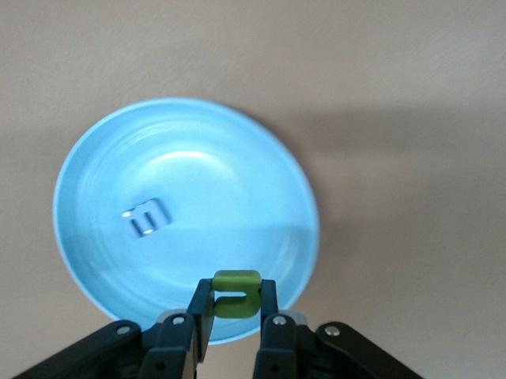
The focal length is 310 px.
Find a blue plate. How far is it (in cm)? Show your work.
Position in the image: (176, 191)
Edges: (54, 228), (311, 191)
Size in pixels = √((311 - 54)² + (228 - 191)²) = 260 px
True size ≈ 19.5 cm
Distance = focal length · true size / size in pixels = 310 · 19.5 / 260 = 23.2 cm
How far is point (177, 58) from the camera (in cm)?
22.0
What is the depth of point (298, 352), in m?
0.11
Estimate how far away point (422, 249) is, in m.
0.25
